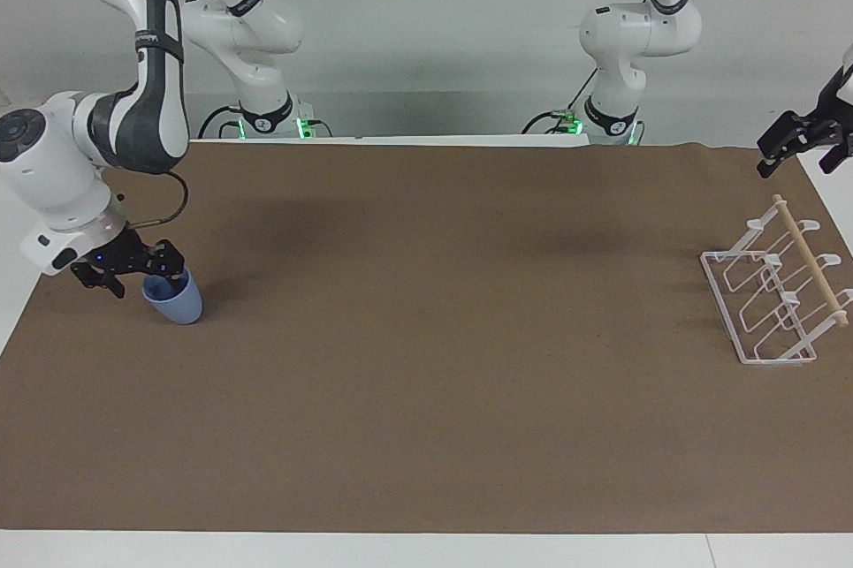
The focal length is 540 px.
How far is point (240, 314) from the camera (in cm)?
98.5
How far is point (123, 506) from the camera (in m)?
0.80
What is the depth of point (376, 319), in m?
0.98
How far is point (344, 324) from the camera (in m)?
0.97
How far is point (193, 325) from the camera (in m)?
0.96
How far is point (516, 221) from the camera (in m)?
1.12
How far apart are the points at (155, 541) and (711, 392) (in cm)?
88.7
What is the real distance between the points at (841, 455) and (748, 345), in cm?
20.5
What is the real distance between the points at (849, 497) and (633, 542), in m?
0.35
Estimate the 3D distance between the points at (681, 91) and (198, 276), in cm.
171.5
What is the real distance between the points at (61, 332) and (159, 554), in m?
0.43
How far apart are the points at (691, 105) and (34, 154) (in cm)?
200.8
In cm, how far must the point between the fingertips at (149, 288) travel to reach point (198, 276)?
13.6
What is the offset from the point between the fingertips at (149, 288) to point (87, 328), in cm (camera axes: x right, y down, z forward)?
-14.7, 7.5, 7.2
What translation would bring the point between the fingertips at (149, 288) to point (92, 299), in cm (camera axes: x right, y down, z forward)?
-15.7, 2.8, 10.1
